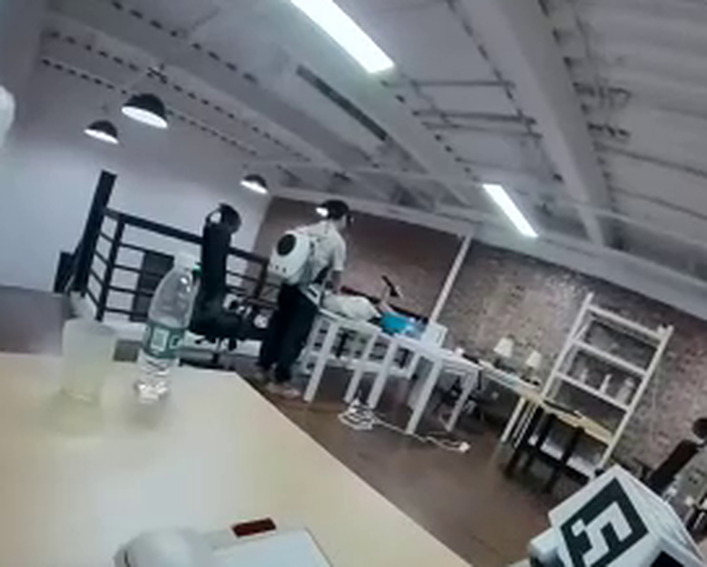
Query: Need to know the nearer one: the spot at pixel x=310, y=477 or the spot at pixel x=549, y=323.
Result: the spot at pixel x=310, y=477
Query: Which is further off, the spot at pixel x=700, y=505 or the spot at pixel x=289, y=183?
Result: the spot at pixel x=289, y=183
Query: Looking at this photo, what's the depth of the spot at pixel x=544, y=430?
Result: 3.30 metres
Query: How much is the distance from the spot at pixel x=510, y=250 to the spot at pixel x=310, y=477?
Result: 5.36 metres
